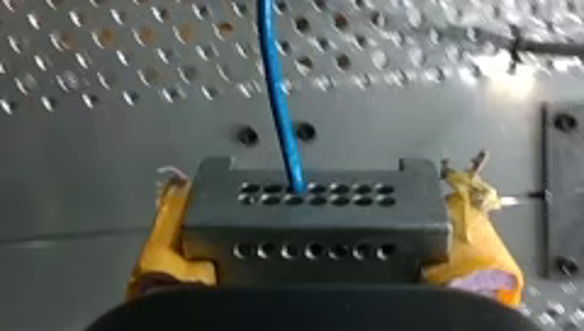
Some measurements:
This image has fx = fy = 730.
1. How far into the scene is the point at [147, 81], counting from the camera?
Approximately 39.5 cm.
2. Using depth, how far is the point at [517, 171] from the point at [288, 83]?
That's roughly 13.9 cm.
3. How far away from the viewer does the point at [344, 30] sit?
I'd say 39.4 cm.
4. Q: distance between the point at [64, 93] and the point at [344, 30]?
Around 15.2 cm.
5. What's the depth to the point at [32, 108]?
The point at [32, 108] sits about 39.5 cm away.
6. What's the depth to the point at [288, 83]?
I'd estimate 39.8 cm.
